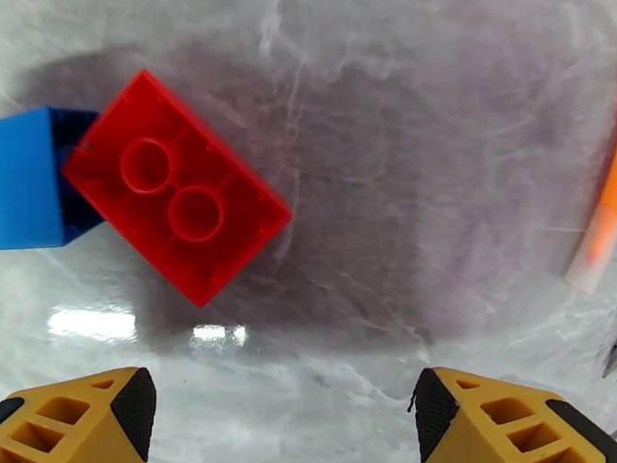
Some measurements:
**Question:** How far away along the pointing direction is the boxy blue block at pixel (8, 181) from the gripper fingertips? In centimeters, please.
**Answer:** 0.9 centimeters

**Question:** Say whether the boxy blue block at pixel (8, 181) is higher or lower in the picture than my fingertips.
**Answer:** Higher

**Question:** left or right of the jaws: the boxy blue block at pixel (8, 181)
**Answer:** Left

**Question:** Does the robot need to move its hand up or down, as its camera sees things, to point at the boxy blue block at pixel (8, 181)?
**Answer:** Up

